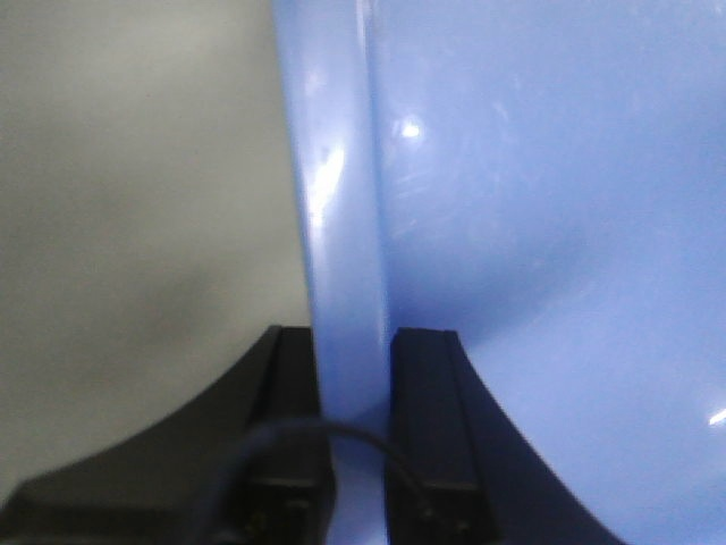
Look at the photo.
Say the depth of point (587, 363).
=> 15.8 cm or so.
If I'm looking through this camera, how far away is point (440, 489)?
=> Roughly 6.8 cm from the viewpoint.
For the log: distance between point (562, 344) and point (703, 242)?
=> Roughly 4.7 cm.
